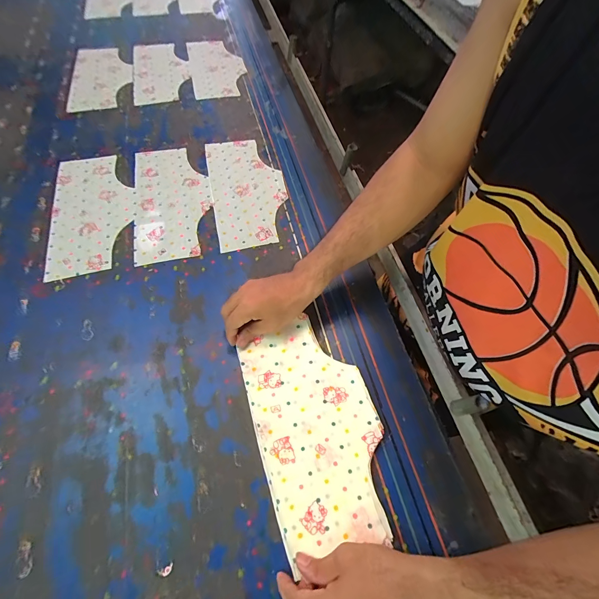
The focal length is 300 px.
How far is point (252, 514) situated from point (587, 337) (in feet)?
1.261

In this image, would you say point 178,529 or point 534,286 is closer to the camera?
point 534,286

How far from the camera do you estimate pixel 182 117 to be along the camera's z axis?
2.513 feet

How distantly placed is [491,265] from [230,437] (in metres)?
0.373

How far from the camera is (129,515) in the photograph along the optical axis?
369 millimetres

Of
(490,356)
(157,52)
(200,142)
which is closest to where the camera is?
(490,356)

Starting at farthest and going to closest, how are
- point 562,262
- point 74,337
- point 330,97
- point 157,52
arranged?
point 330,97 > point 157,52 > point 74,337 > point 562,262

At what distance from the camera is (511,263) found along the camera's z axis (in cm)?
25.8

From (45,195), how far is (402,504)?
847mm

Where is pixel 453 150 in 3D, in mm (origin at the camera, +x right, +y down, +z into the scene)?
(167, -162, 330)

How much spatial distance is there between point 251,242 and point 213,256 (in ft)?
0.243

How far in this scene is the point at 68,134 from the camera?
0.739 meters

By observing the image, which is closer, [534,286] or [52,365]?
[534,286]

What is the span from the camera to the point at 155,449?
40.5 cm

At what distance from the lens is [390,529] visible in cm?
35.7

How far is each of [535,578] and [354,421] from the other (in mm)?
210

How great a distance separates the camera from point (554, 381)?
26.0 cm

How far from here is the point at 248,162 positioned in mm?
680

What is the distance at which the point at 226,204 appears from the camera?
61.4cm

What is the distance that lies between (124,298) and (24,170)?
0.448 m

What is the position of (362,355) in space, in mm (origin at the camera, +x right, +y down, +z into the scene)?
(98, 87, 475)

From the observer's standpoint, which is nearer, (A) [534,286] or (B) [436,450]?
(A) [534,286]

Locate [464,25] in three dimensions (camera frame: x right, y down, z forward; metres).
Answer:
(0.560, -0.933, 1.036)
